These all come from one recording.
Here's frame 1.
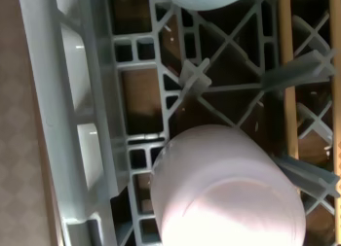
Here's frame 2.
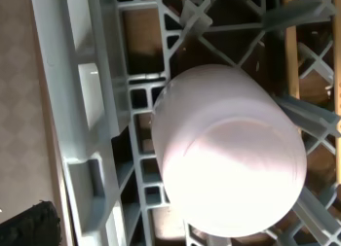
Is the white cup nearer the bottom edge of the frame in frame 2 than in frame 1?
no
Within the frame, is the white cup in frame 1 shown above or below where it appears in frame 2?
below
